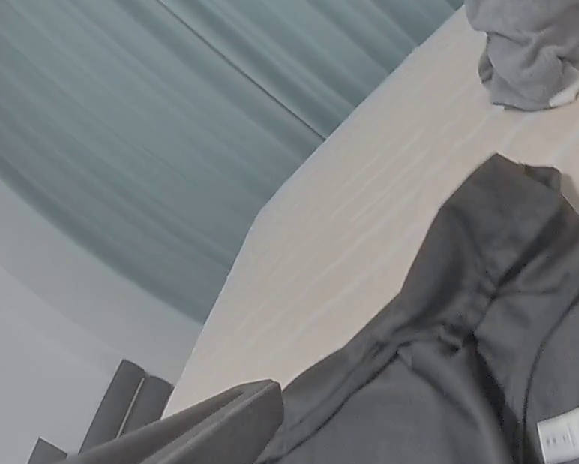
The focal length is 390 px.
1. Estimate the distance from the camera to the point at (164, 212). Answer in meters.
2.20 m
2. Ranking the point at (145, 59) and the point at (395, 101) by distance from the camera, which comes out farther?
The point at (145, 59)
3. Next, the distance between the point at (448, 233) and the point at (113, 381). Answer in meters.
2.52 m
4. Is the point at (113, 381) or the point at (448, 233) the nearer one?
The point at (448, 233)
